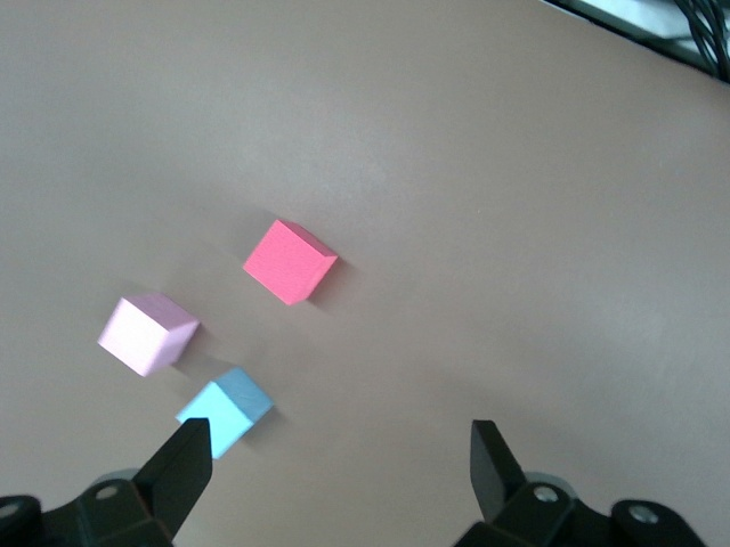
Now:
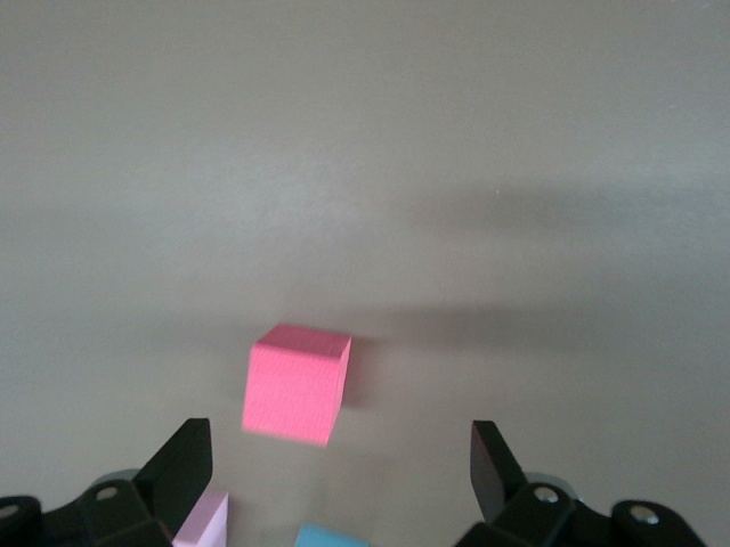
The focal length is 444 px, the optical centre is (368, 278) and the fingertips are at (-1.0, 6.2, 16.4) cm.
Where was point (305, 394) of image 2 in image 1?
[292, 267]
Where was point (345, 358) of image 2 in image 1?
[327, 265]
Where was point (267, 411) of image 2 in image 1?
[263, 263]
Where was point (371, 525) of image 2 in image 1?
[281, 392]
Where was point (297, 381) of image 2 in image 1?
[292, 257]
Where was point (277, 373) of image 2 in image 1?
[283, 245]
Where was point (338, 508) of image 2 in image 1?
[266, 368]
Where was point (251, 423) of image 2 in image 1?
[247, 266]
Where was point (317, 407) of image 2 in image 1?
[296, 278]
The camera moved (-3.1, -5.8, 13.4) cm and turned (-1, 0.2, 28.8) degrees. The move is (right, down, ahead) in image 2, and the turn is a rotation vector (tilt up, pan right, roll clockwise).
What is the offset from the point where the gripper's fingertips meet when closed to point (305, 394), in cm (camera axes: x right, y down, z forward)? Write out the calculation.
Same point in image 1: (292, 267)
Lens distortion: small
With the camera's turn undone = (292, 267) rotated by (1, -0.2, -28.8) degrees = (293, 298)
Shift in y = 298 - 394 = -96 px
Pixels from centre = 298 - 278 = 20 px
Depth = (focal length × move down - pixels from centre × move ahead) / shift = (444 × (-5.8) - 20 × 13.4) / (-96) = (-2575.2 - 268) / (-96) = -2843.2 / (-96) = 29.6 cm
Right of the camera = (x - centre x) × depth / focal length = (305 - 368) × 29.6 / 444 = -4.2 cm
Down from the camera = (y - centre y) × depth / focal length = (394 - 278) × 29.6 / 444 = 7.7 cm
Offset = (right, down, depth) - fingertips = (-4.2, 7.7, 29.6) - (-1.0, 6.2, 16.4) = (-3.2, 1.5, 13.2) cm
Would the fingertips close on that exact spot? no
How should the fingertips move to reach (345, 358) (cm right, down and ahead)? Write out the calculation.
Same point in image 1: (327, 265)
Lens distortion: small
With the camera's turn undone = (327, 265) rotated by (1, -0.2, -28.8) degrees = (322, 279)
Shift in y = 279 - 358 = -79 px
Pixels from centre = 279 - 278 = 1 px
Depth = (focal length × move down - pixels from centre × move ahead) / shift = (444 × (-5.8) - 1 × 13.4) / (-79) = (-2575.2 - 13.4) / (-79) = -2588.6 / (-79) = 32.8 cm
Right of the camera = (x - centre x) × depth / focal length = (345 - 368) × 32.8 / 444 = -1.7 cm
Down from the camera = (y - centre y) × depth / focal length = (358 - 278) × 32.8 / 444 = 5.9 cm
Offset = (right, down, depth) - fingertips = (-1.7, 5.9, 32.8) - (-1.0, 6.2, 16.4) = (-0.7, -0.3, 16.4) cm
Would the fingertips close on that exact spot? no
